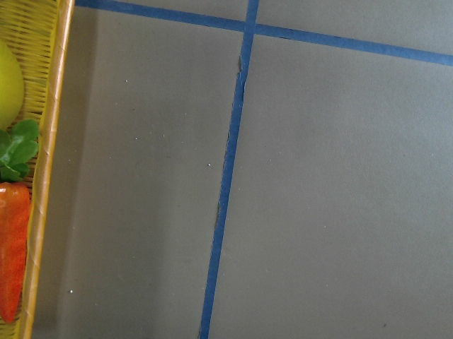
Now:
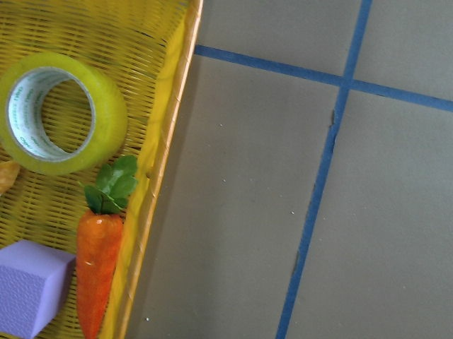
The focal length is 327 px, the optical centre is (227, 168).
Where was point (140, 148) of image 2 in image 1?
[41, 112]
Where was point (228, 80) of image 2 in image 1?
[128, 33]
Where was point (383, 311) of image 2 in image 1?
[308, 254]
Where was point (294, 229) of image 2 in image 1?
[213, 181]
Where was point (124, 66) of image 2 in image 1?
[13, 24]
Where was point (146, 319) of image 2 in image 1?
[70, 291]
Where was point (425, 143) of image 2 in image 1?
[331, 83]
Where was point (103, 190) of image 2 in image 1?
[2, 158]
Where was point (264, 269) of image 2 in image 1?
[187, 225]
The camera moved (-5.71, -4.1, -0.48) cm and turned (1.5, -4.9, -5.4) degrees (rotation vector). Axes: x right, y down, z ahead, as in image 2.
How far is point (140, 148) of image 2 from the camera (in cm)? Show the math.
In image 1: (41, 112)
Lens distortion: small
Corrected for the turn = (41, 112) rotated by (-1.5, 4.9, 5.4) degrees = (82, 108)
Parallax in x = 82 − 140 = -58 px
Pixels from centre = 82 − 227 = -145 px
Depth = (focal length × move right − pixels from centre × move ahead) / parallax = (327 × (-5.71) − (-145) × (-0.48)) / (-58) = (-1867.17 − 69.6) / (-58) = -1936.77 / (-58) = 33.4 cm
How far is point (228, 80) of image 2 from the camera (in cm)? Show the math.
In image 1: (128, 33)
Lens distortion: small
Corrected for the turn = (128, 33) rotated by (-1.5, 4.9, 5.4) degrees = (171, 38)
Parallax in x = 171 − 228 = -57 px
Pixels from centre = 171 − 227 = -56 px
Depth = (focal length × move right − pixels from centre × move ahead) / parallax = (327 × (-5.71) − (-56) × (-0.48)) / (-57) = (-1867.17 − 26.88) / (-57) = -1894.05 / (-57) = 33.2 cm
